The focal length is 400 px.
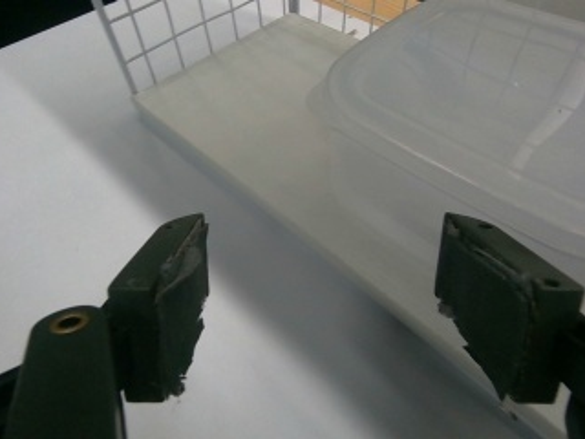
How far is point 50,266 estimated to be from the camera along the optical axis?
0.203 m

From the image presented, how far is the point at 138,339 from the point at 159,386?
1.0 centimetres

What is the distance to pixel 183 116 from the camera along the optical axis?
0.244 meters

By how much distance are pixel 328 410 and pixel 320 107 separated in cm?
16.7

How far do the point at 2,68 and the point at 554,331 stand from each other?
0.400 meters

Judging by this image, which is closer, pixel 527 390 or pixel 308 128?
pixel 527 390

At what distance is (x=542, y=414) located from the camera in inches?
5.33

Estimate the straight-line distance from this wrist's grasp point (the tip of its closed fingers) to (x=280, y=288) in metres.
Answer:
0.080

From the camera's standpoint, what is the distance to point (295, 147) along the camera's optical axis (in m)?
0.222

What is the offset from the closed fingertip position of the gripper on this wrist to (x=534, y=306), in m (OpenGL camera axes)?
(0.034, -0.007, 0.044)

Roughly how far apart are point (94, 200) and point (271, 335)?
134 mm

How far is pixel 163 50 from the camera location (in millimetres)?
320

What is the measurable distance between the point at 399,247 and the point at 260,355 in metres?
0.078

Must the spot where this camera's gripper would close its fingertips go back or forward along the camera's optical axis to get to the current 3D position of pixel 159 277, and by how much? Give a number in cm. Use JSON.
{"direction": "back", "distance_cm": 3.8}

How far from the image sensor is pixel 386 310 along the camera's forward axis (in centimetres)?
17.8

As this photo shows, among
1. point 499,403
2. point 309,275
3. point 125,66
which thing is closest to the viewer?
point 499,403

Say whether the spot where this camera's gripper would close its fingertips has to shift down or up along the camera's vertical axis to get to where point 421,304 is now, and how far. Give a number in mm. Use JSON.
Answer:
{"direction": "down", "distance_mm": 26}

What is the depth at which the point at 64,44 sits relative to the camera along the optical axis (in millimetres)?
335

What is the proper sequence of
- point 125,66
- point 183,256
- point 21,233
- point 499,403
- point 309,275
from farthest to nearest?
point 125,66, point 21,233, point 309,275, point 499,403, point 183,256

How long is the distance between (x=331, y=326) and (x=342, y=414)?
0.036m

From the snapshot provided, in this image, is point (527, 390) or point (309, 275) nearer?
point (527, 390)

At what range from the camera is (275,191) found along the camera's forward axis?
0.669 feet

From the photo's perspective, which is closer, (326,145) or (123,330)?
(123,330)

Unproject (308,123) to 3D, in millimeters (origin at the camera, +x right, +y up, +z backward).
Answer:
(9, 57, -234)

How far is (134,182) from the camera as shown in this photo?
0.235 m

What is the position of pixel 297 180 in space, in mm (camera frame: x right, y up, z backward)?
(2, 20, -207)

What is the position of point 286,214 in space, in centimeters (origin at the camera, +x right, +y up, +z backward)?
(-0.3, 0.2, -19.5)
